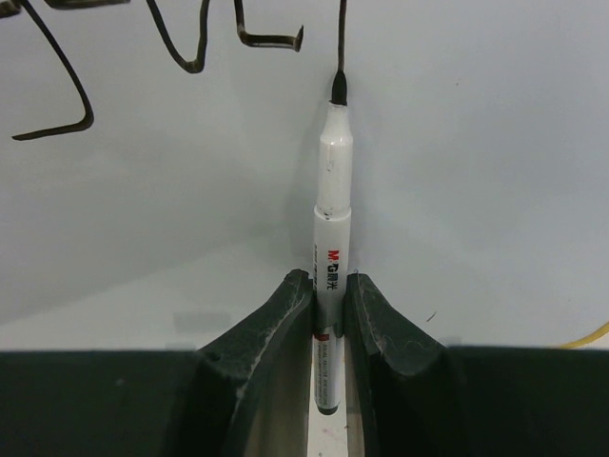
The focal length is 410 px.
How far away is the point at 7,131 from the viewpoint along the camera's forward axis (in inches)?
4.08

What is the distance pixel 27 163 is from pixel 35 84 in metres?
0.028

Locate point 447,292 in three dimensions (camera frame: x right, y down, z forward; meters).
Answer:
(0.059, 0.027, 0.167)

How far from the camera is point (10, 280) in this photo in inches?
6.31

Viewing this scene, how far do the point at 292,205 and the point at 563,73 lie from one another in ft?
0.251

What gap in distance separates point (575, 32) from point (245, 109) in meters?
0.072

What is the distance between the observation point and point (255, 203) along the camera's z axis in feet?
0.406

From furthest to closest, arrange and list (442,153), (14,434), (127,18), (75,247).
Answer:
(75,247) → (442,153) → (127,18) → (14,434)

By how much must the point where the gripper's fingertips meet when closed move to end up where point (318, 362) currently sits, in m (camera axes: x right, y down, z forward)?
(-0.004, 0.027, -0.009)

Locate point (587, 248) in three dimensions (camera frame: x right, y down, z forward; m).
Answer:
(0.104, 0.008, 0.143)

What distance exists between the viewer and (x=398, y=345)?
7.8cm

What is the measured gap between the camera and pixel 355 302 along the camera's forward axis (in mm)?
106

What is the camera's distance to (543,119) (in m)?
0.098

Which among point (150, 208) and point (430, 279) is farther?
point (430, 279)

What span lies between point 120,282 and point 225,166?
3.18 inches

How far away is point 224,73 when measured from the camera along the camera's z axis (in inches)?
3.54

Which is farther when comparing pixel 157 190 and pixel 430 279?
pixel 430 279

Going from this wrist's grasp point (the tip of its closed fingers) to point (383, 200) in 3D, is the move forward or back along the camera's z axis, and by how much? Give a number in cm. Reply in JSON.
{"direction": "back", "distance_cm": 2.7}

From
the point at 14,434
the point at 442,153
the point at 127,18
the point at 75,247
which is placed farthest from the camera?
the point at 75,247

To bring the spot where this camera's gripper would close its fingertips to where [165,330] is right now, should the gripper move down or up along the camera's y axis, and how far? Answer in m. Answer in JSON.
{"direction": "down", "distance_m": 0.031}

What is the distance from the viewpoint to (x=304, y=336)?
100mm

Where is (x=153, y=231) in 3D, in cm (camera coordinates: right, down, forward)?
(-4.8, 0.1, 13.6)

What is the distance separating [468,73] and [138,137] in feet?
0.261

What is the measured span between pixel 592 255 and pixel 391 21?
0.125m

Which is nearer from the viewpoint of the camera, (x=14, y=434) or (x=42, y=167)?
(x=14, y=434)

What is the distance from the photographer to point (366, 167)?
111 mm

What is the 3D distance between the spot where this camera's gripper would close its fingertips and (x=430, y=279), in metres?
0.042
